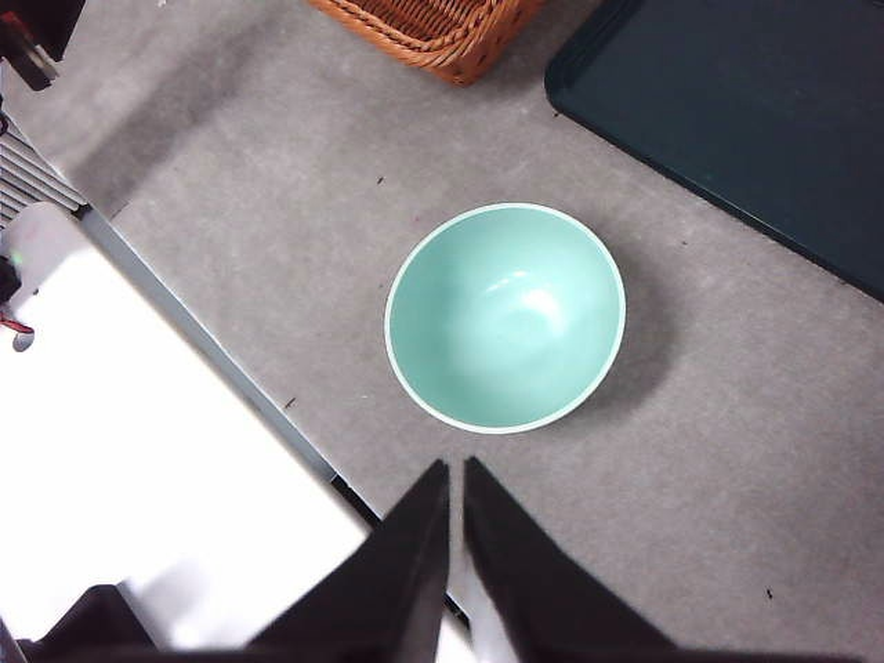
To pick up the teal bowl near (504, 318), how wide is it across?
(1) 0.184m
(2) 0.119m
(2) 0.119m
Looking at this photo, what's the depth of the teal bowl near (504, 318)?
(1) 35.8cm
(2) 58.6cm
(1) 35.8cm
